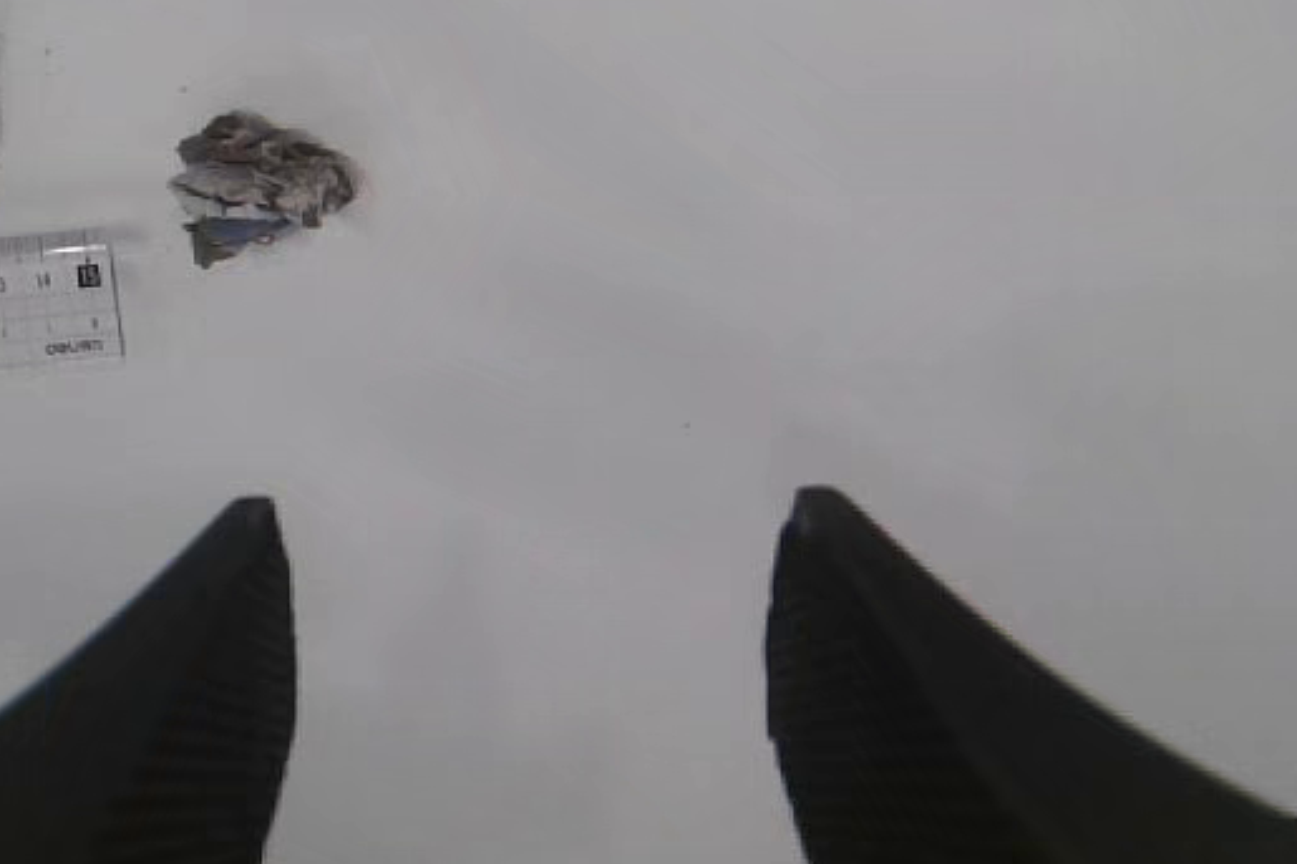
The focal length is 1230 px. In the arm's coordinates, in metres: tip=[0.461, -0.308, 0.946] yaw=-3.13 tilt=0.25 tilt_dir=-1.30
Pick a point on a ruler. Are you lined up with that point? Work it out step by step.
Ruler: at (6, 303)
Spot straight below the gripper: (554, 253)
Offset right in the picture ≈ -0.121 m
Offset up in the picture ≈ -0.012 m
Picture right, in the arm's axes = (cos(yaw), sin(yaw)) = (cos(-3.13), sin(-3.13)) = (-1.000, -0.012)
Picture up, in the arm's axes = (-sin(yaw), cos(yaw)) = (0.012, -1.000)
Move = offset right × picture right + offset up × picture up = -0.121 × (-1.000, -0.012) + (-0.012) × (0.012, -1.000) = (0.121, 0.013) m
Goal = tip + move = (0.461, -0.308) + (0.121, 0.013) = (0.582, -0.295) m
Length of the move = √(0.121² + 0.013²) = 0.122 m
Lined up (within 0.02 m)? 0.122 ≥ 0.02, so no
